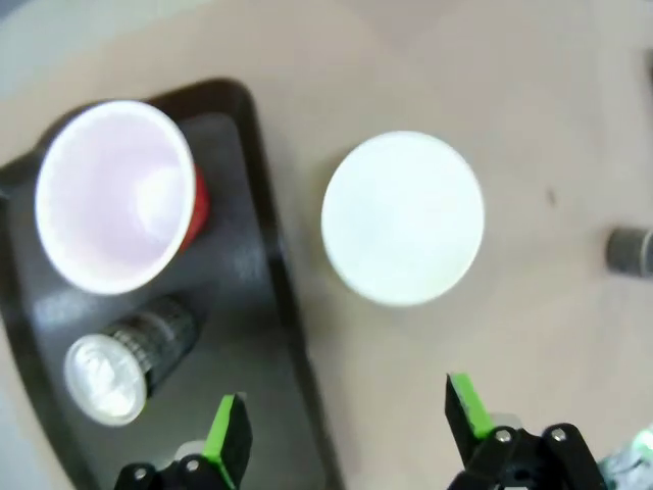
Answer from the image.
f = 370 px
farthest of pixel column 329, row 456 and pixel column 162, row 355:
Pixel column 329, row 456.
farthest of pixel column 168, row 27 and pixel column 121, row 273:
Pixel column 168, row 27.
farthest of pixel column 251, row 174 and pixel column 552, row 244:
Pixel column 552, row 244.
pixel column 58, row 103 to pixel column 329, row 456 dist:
382 mm.
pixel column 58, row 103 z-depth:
237 mm.
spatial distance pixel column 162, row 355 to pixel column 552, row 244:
355 mm.
